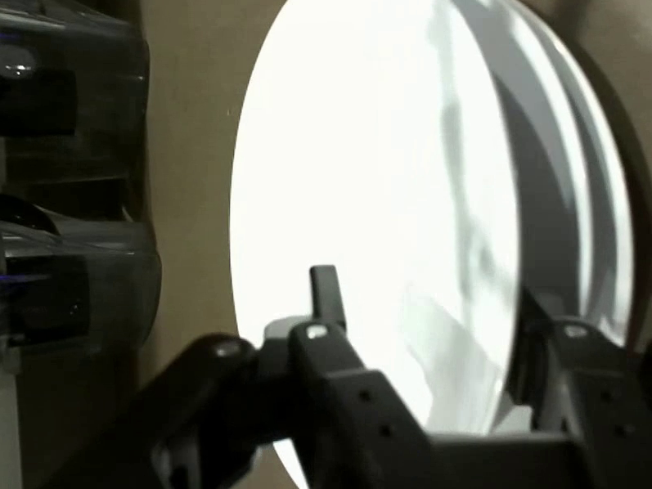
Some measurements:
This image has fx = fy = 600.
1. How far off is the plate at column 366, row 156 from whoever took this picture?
22.5 cm
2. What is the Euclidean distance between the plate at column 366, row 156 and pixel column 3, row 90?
40.5 cm
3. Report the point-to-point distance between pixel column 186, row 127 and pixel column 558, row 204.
36.4 cm
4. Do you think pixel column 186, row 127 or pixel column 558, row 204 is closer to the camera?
pixel column 558, row 204
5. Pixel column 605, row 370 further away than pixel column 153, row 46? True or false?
false
